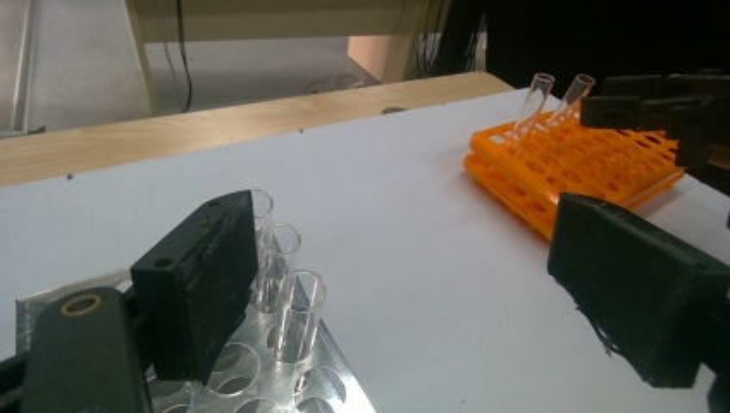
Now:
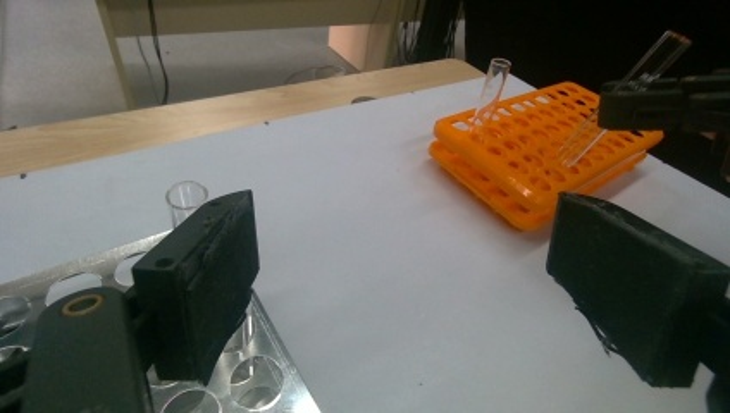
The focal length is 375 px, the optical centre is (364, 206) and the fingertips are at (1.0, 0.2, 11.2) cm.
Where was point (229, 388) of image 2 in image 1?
[293, 398]
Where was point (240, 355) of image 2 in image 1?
[304, 366]
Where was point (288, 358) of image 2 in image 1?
[349, 370]
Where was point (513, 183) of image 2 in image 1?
[552, 198]
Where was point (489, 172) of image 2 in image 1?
[527, 187]
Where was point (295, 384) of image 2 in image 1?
[357, 394]
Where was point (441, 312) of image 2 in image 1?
[480, 326]
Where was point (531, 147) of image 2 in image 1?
[569, 162]
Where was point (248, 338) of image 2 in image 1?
[309, 349]
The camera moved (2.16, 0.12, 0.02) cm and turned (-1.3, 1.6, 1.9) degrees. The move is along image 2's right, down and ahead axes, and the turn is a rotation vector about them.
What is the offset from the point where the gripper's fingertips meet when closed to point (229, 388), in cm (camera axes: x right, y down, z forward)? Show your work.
Same point in image 1: (293, 398)
Lens distortion: small
Without the rotation = (293, 398) rotated by (1.3, -1.6, -1.9) degrees = (289, 391)
Parallax in x = 289 − 229 = 60 px
Pixels from centre = 289 − 364 = -75 px
Depth = (focal length × move right − pixels from centre × move ahead) ÷ parallax = (375 × 2.16 − (-75) × 0.02) ÷ 60 = (810 − (-1.5)) ÷ 60 = 811.5 ÷ 60 = 13.5 cm
Right of the camera = (x − centre x) × depth ÷ focal length = (229 − 364) × 13.5 ÷ 375 = -4.9 cm
Down from the camera = (y − centre y) × depth ÷ focal length = (388 − 206) × 13.5 ÷ 375 = 6.6 cm
Offset = (right, down, depth) − fingertips = (-4.9, 6.6, 13.5) − (1.0, 0.2, 11.2) = (-5.9, 6.4, 2.3) cm
Between the fingers? no
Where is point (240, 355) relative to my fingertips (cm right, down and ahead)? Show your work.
Same point in image 1: (304, 366)
Lens distortion: small
Without the rotation = (304, 366) rotated by (1.3, -1.6, -1.9) degrees = (299, 359)
Parallax in x = 299 − 240 = 59 px
Pixels from centre = 299 − 364 = -65 px
Depth = (focal length × move right − pixels from centre × move ahead) ÷ parallax = (375 × 2.16 − (-65) × 0.02) ÷ 59 = (810 − (-1.3)) ÷ 59 = 811.3 ÷ 59 = 13.8 cm
Right of the camera = (x − centre x) × depth ÷ focal length = (240 − 364) × 13.8 ÷ 375 = -4.6 cm
Down from the camera = (y − centre y) × depth ÷ focal length = (355 − 206) × 13.8 ÷ 375 = 5.5 cm
Offset = (right, down, depth) − fingertips = (-4.6, 5.5, 13.8) − (1.0, 0.2, 11.2) = (-5.6, 5.3, 2.6) cm
Between the fingers? no
